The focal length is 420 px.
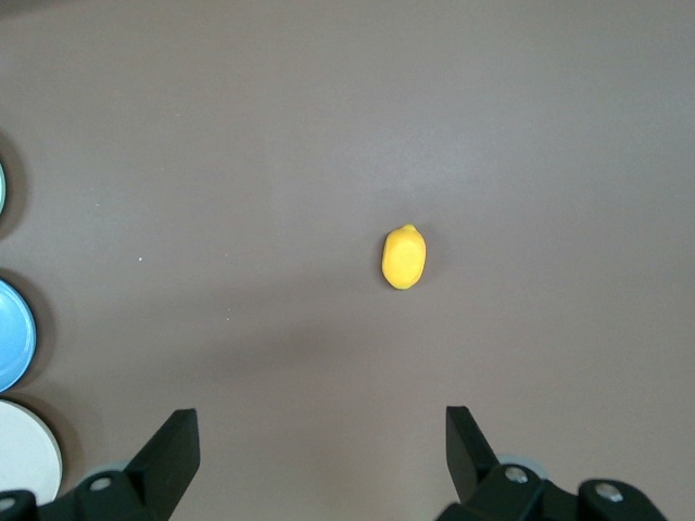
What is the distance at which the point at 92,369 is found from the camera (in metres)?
0.646

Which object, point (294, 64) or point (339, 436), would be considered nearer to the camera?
point (294, 64)

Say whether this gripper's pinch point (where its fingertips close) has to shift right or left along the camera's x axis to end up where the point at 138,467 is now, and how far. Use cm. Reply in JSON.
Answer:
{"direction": "left", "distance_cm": 4.7}

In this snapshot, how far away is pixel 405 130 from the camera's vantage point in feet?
1.943

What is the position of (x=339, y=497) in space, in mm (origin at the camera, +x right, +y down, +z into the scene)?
(-17, 374, 662)

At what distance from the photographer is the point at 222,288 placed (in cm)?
62.6

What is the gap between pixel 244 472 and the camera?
2.169 ft

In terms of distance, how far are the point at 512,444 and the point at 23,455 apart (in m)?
0.762

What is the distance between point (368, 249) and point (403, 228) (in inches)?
2.48

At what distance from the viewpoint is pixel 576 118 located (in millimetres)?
585

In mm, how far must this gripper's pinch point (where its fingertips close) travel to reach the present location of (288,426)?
530

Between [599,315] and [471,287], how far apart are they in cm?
19.6

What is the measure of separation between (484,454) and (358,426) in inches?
22.41

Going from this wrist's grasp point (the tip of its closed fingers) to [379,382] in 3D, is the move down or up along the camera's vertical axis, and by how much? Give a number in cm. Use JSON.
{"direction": "down", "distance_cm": 12.3}

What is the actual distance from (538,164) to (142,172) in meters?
0.569

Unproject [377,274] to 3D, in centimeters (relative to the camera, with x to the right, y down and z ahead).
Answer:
(4.0, 1.7, 61.9)

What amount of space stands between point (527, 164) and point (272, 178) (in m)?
0.365

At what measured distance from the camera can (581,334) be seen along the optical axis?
0.622m

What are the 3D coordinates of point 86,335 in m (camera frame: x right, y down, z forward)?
(-0.405, 0.113, 0.640)

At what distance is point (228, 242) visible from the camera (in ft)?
2.026

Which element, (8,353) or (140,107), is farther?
(8,353)

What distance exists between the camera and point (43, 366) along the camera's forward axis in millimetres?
647

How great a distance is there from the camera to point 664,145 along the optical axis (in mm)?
586

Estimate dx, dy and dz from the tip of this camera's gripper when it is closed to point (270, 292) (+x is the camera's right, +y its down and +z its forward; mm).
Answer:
(-107, -15, 462)

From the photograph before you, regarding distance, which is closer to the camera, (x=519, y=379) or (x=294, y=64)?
(x=294, y=64)
